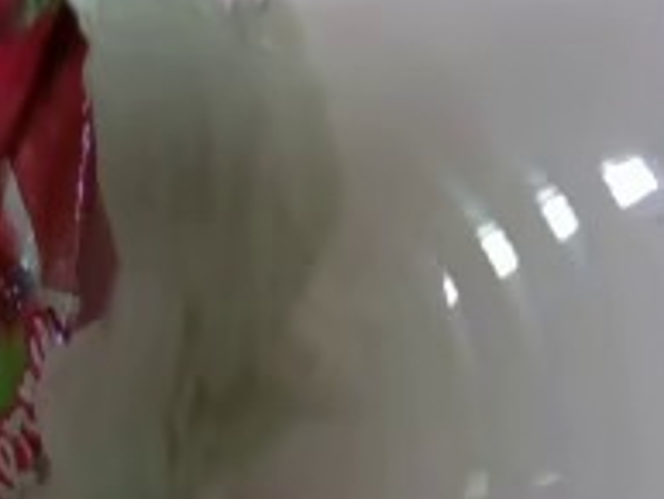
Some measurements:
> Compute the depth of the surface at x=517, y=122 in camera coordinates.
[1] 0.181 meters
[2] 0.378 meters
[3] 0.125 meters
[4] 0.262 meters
3
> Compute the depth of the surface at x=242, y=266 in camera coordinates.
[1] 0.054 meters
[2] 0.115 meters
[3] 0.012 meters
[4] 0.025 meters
2
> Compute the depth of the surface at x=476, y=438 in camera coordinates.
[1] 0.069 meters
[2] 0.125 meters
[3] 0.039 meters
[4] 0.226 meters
2
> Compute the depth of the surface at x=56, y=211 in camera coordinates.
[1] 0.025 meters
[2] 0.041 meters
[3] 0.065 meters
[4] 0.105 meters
4
